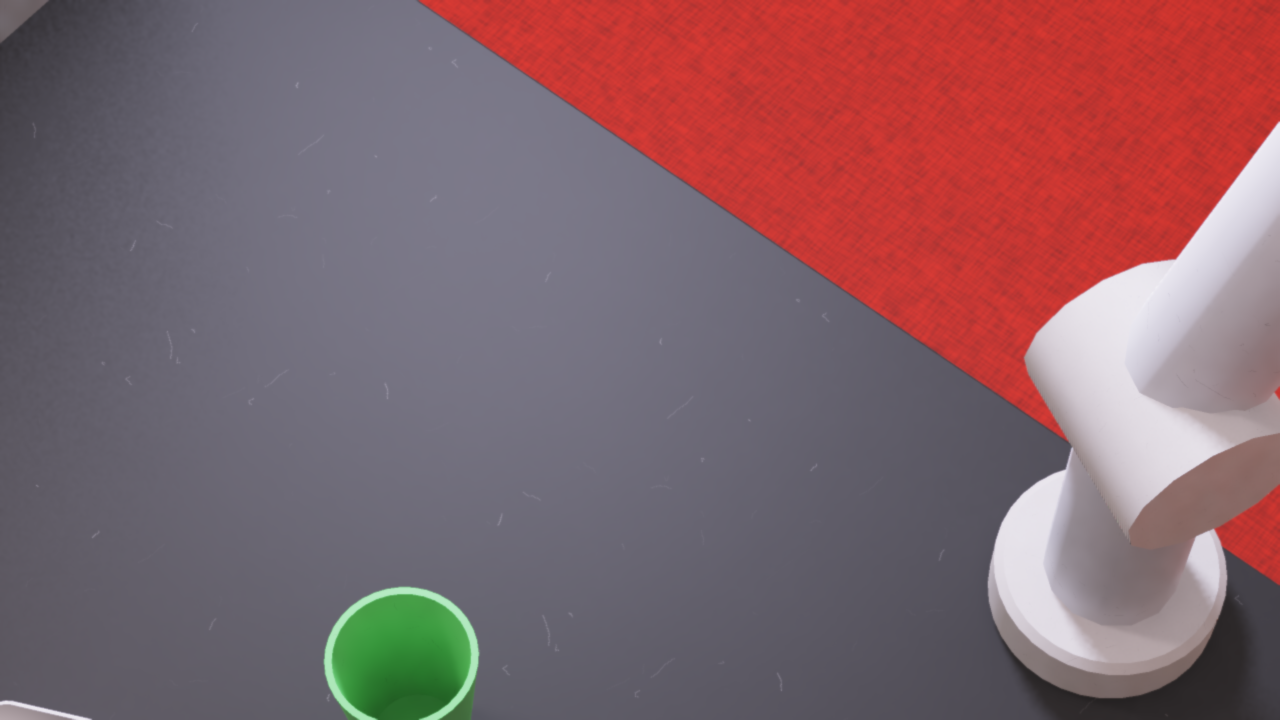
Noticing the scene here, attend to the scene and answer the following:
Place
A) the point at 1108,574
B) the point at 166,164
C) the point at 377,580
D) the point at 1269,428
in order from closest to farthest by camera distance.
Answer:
the point at 1269,428 → the point at 1108,574 → the point at 377,580 → the point at 166,164

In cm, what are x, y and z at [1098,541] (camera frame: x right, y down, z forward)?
(19.7, 7.8, 122.2)

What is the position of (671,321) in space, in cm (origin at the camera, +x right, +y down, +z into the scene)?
(1.6, -1.9, 140.5)

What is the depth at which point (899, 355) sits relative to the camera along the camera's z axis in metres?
1.395

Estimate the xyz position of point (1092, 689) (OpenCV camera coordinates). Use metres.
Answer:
(0.206, 0.150, 1.295)

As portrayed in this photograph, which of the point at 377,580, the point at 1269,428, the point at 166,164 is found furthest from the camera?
the point at 166,164

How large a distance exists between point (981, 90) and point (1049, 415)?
0.300 meters

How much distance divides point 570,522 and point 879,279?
0.905m

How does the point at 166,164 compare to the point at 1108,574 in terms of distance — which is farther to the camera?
the point at 166,164

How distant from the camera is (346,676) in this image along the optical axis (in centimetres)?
124.4

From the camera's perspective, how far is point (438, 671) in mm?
1282

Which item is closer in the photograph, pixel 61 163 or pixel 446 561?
pixel 446 561

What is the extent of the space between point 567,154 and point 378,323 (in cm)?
13.5

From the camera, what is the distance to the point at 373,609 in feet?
4.055

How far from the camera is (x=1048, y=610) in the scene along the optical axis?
4.231 ft

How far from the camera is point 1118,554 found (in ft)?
4.014

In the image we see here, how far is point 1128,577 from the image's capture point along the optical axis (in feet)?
4.072

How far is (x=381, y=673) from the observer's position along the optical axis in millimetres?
1278

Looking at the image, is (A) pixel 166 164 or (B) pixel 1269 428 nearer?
(B) pixel 1269 428

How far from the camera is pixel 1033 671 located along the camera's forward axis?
1.308 metres

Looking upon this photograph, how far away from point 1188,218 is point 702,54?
0.413 m

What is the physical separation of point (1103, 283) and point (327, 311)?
1.407 ft

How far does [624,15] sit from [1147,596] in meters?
1.174
